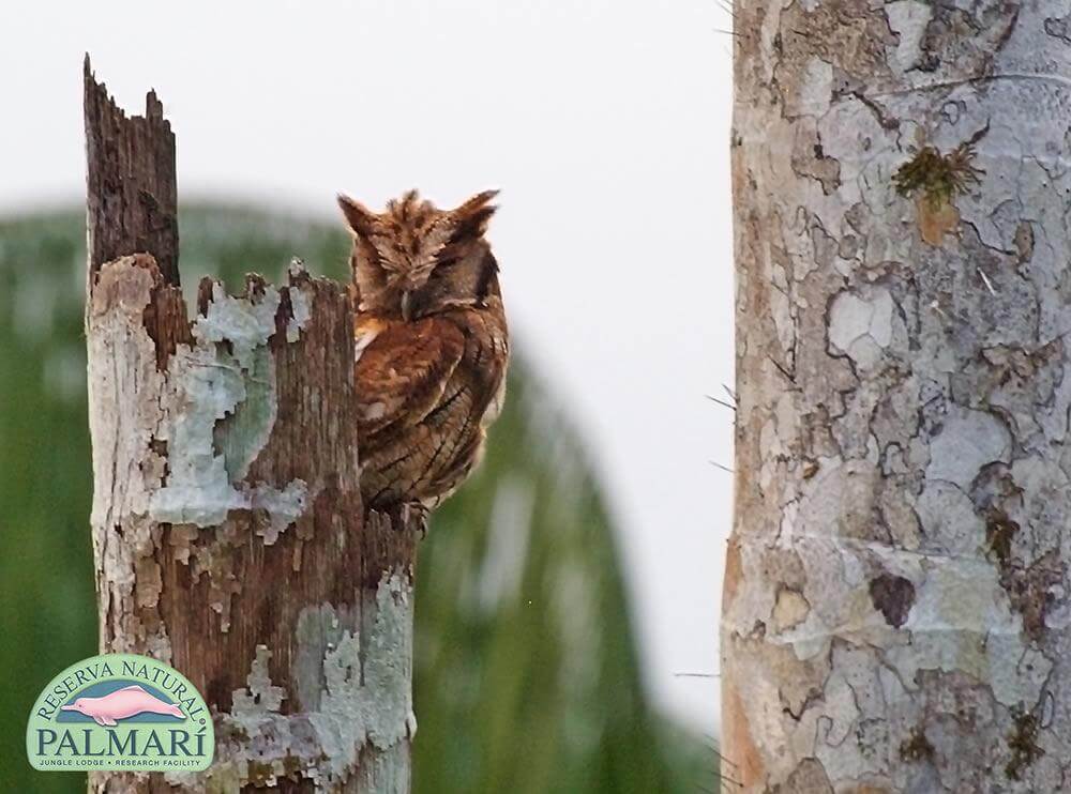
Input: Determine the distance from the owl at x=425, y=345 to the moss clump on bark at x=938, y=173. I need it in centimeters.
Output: approx. 34.8 centimetres
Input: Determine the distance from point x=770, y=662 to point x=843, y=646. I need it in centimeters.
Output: approx. 4.6 centimetres
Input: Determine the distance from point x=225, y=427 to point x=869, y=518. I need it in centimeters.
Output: approx. 33.3 centimetres
